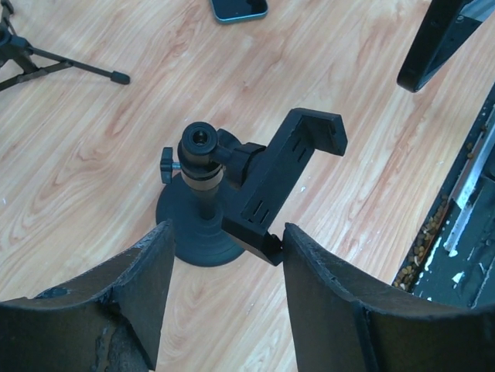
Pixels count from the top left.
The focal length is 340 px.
<question>For the tripod at (0, 46), what's the left/right correction for the gripper?</question>
<answer>Looks like 22.8 cm left.</answer>
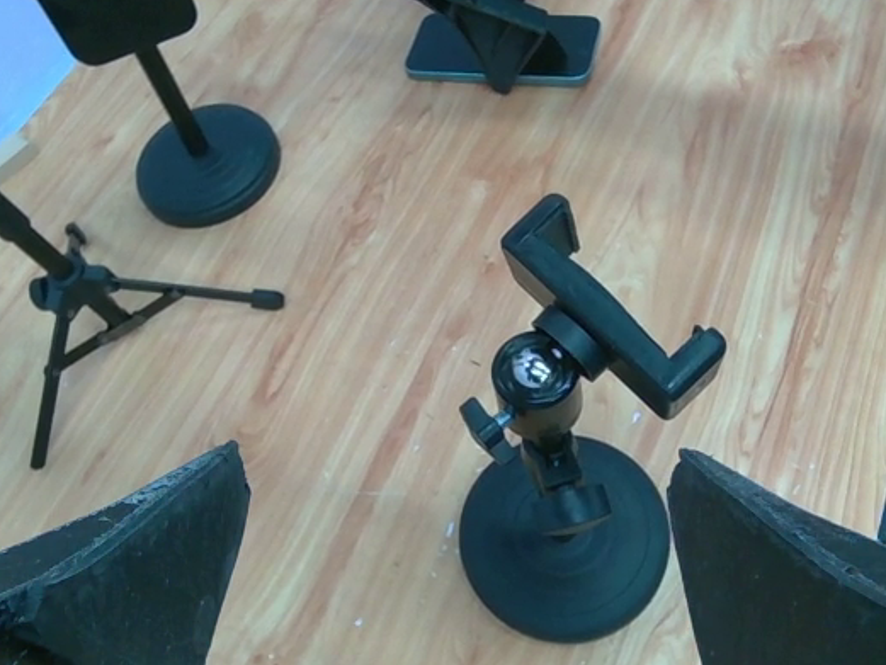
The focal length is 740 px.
<question>For the microphone stand at (77, 284), what's the left/right correction for the gripper?</question>
<answer>Looks like 23.3 cm left.</answer>
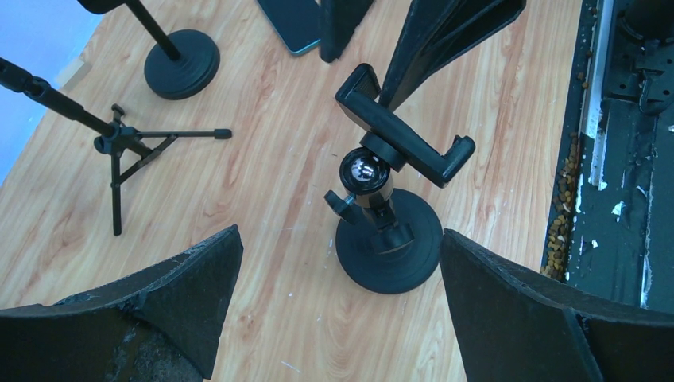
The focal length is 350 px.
<question>For the tripod at (120, 137), what's the left/right correction for the gripper?</question>
<answer>Looks like 25.2 cm left.</answer>
